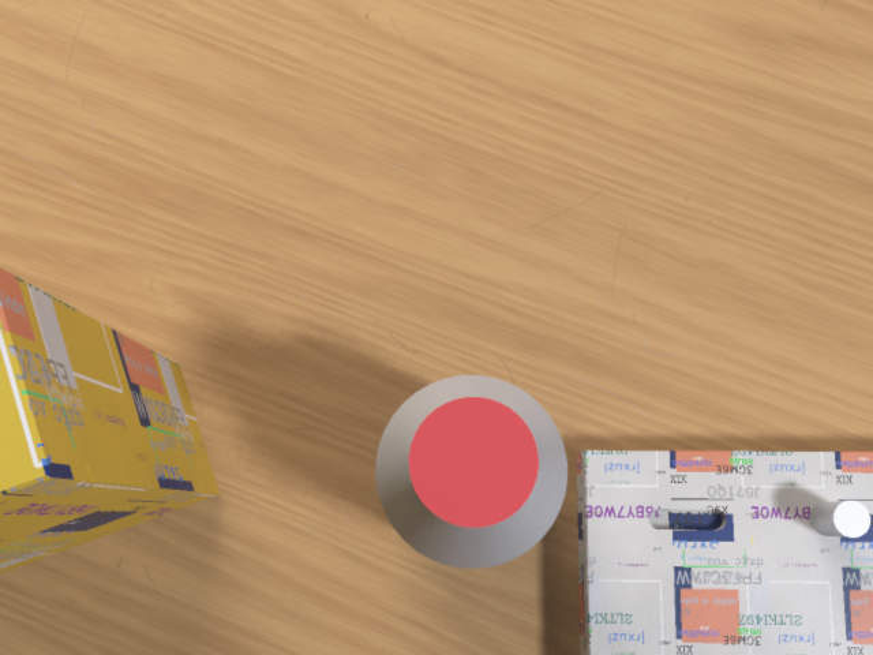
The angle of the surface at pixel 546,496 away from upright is 24 degrees.
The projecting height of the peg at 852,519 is 0.02 m.
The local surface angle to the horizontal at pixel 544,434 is 66 degrees.
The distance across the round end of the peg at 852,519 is 0.01 m.
